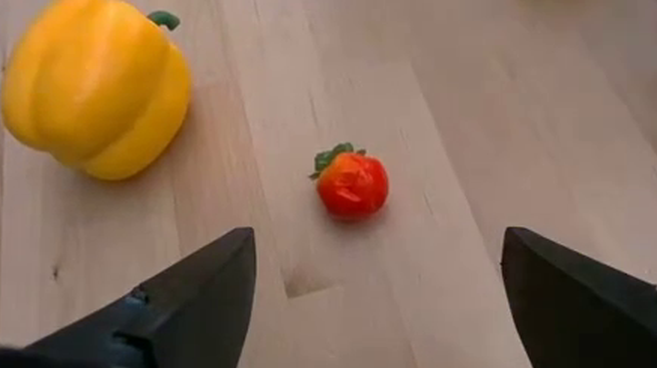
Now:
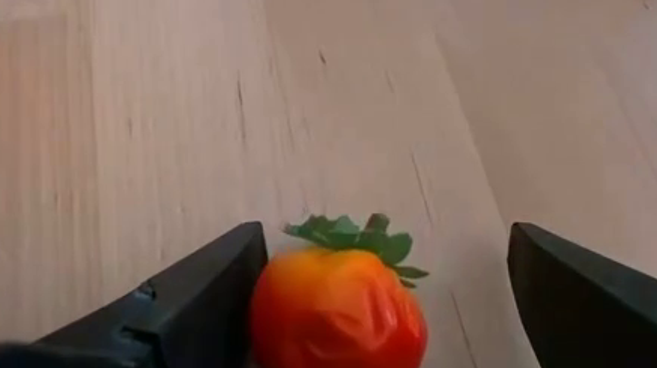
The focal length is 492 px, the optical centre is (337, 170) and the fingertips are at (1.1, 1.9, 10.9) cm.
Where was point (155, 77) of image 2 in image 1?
[272, 105]
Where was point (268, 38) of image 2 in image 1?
[322, 74]
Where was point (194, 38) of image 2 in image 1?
[287, 81]
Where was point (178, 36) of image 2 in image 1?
[279, 82]
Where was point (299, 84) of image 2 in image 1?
[340, 95]
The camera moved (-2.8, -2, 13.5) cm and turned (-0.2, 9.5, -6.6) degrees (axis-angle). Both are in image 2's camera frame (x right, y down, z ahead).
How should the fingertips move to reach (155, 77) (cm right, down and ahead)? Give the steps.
Same point in image 1: (272, 105)
Lens distortion: small
Corrected for the turn = (272, 105) rotated by (0.2, -9.5, 6.6) degrees = (195, 89)
Parallax in x = 195 - 155 = 40 px
Pixels from centre = 195 - 337 = -142 px
Depth = (focal length · move right - pixels from centre · move ahead) / parallax = (492 · (-2.8) - (-142) · 13.5) / 40 = (-1377.6 - (-1917)) / 40 = 539.4 / 40 = 13.5 cm
Right of the camera = (x - centre x) · depth / focal length = (155 - 337) · 13.5 / 492 = -5.0 cm
Down from the camera = (y - centre y) · depth / focal length = (77 - 170) · 13.5 / 492 = -2.6 cm
From the fingertips = (right, down, depth) - fingertips = (-5.0, -2.6, 13.5) - (1.1, 1.9, 10.9) = (-6.1, -4.5, 2.6) cm
Would closing now pinch that exact spot? no
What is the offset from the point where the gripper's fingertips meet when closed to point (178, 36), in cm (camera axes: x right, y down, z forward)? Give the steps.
Same point in image 1: (279, 82)
Lens distortion: small, but the shift is too small to rely on once the turn is undone
Depth ≈ 13.4 cm
Right of the camera = (x - centre x) · depth / focal length = (178 - 337) · 13.4 / 492 = -4.3 cm
Down from the camera = (y - centre y) · depth / focal length = (36 - 170) · 13.4 / 492 = -3.6 cm
From the fingertips = (right, down, depth) - fingertips = (-4.3, -3.6, 13.4) - (1.1, 1.9, 10.9) = (-5.4, -5.5, 2.5) cm
Would closing now pinch that exact spot? no
